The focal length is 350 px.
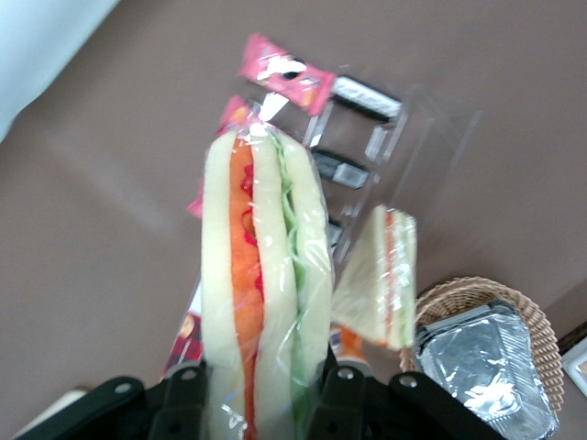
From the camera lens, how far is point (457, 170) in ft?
1.747

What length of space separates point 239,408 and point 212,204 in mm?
76

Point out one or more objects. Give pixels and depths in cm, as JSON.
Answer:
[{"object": "display stand", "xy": [413, 137], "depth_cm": 52.5}, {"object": "sandwich", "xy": [264, 275], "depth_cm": 13.0}, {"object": "rough woven wicker basket", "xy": [532, 316], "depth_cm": 51.5}, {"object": "foil container", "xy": [485, 368], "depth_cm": 53.7}]

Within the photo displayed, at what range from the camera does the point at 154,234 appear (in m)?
0.580

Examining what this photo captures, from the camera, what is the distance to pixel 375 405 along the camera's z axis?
0.324ft

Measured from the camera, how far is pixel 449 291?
1.727ft

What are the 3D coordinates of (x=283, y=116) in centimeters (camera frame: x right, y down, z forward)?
(-2.0, -15.3, 52.1)

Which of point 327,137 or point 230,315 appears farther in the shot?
point 327,137

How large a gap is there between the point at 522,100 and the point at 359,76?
0.237 meters

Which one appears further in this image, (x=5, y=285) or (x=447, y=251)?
(x=5, y=285)

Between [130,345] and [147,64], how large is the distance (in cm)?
47.4

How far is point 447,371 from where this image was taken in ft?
1.764

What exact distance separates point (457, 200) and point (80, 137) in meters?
0.596

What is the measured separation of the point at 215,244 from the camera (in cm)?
13.6

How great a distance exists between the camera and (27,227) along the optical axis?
1.931 ft

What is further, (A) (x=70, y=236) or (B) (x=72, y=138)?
(A) (x=70, y=236)

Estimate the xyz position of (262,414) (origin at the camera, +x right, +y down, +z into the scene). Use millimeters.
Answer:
(-11, 61, 110)

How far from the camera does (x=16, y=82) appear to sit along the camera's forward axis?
0.503 m
